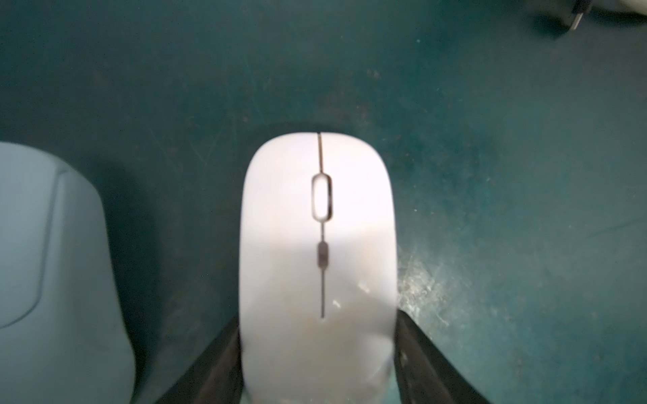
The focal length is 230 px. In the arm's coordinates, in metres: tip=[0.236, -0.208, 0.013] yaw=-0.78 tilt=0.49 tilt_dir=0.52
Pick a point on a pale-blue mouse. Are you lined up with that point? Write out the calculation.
Pale-blue mouse: at (52, 261)
Spot straight below the gripper: (320, 323)
Gap right in the image ≈ -0.083 m
Gap up in the image ≈ 0.033 m
Image right, in the arm's axes = (cos(yaw), sin(yaw)) = (cos(-0.78), sin(-0.78)) = (0.711, -0.703)
Image up, in the arm's axes = (-sin(yaw), cos(yaw)) = (0.703, 0.711)
Move = gap right × image right + gap up × image up = -0.083 × (0.711, -0.703) + 0.033 × (0.703, 0.711) = (-0.036, 0.082) m
New position = tip + move = (0.236, -0.208) + (-0.036, 0.082) = (0.200, -0.126) m
Distance to move = √((-0.036)² + 0.082²) = 0.090 m
Lined up (within 0.02 m)? 0.090 ≥ 0.02, so no
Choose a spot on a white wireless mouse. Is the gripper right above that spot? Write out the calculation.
White wireless mouse: at (316, 216)
Spot straight below the gripper: (320, 323)
Gap right in the image ≈ -0.004 m
Gap up in the image ≈ 0.044 m
Image right, in the arm's axes = (cos(yaw), sin(yaw)) = (cos(-0.78), sin(-0.78)) = (0.711, -0.703)
Image up, in the arm's axes = (-sin(yaw), cos(yaw)) = (0.703, 0.711)
Move = gap right × image right + gap up × image up = -0.004 × (0.711, -0.703) + 0.044 × (0.703, 0.711) = (0.028, 0.034) m
New position = tip + move = (0.236, -0.208) + (0.028, 0.034) = (0.264, -0.174) m
Distance to move = √(0.028² + 0.034²) = 0.044 m
Lined up (within 0.02 m)? 0.044 ≥ 0.02, so no
